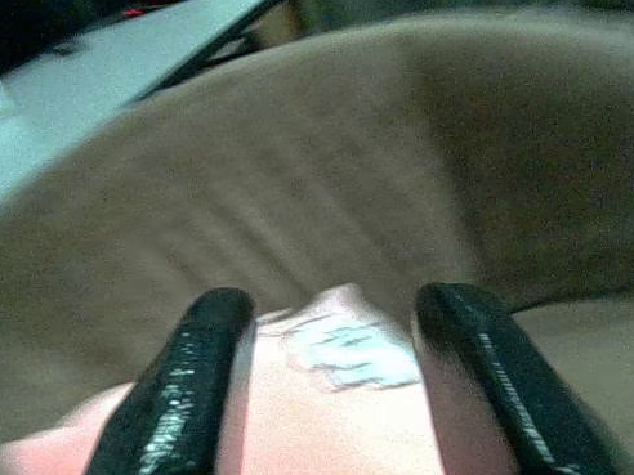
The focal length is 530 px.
- distance from camera to the spot at (445, 300): 8.8 centimeters
- more remote of the spot at (126, 134) and the spot at (481, 384): the spot at (126, 134)
- Euclidean the spot at (67, 176)–the spot at (126, 134): 6.8 centimeters
- the spot at (67, 176) distance from viewpoint: 43.8 centimeters
- closer to camera (the spot at (309, 227) vs the spot at (8, 425)): the spot at (8, 425)
- the spot at (192, 191) distance to camera: 45.8 centimeters
